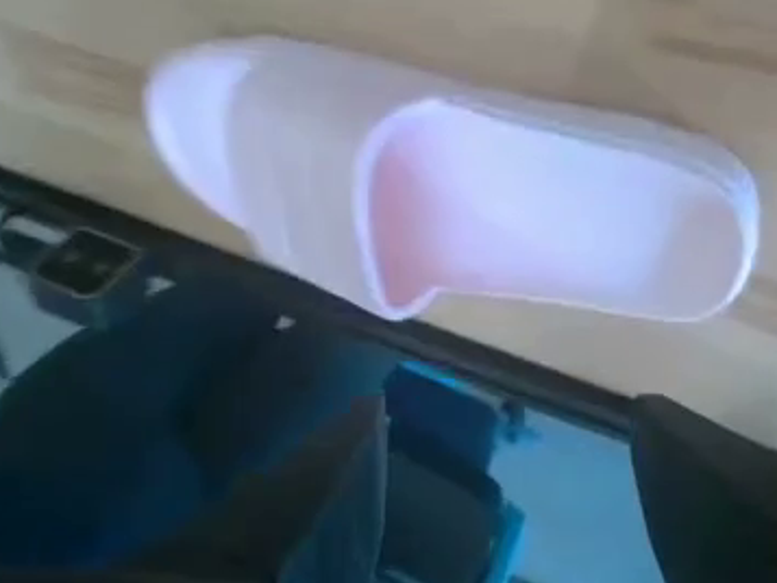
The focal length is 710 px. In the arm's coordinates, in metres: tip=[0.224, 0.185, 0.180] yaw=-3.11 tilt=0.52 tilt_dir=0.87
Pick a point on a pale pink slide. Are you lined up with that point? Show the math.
Pale pink slide: pixel (414, 183)
Going straight down, the gripper lands at: (676, 22)
Offset right in the picture ≈ -0.080 m
Offset up in the picture ≈ -0.060 m
Picture right, in the arm's axes = (cos(yaw), sin(yaw)) = (cos(-3.11), sin(-3.11)) = (-1.000, -0.032)
Picture up, in the arm's axes = (-sin(yaw), cos(yaw)) = (0.032, -1.000)
Move = offset right × picture right + offset up × picture up = -0.080 × (-1.000, -0.032) + (-0.060) × (0.032, -1.000) = (0.078, 0.063) m
Goal = tip + move = (0.224, 0.185) + (0.078, 0.063) = (0.302, 0.248) m
Length of the move = √(0.078² + 0.063²) = 0.100 m
Lined up (within 0.02 m)? 0.100 ≥ 0.02, so no
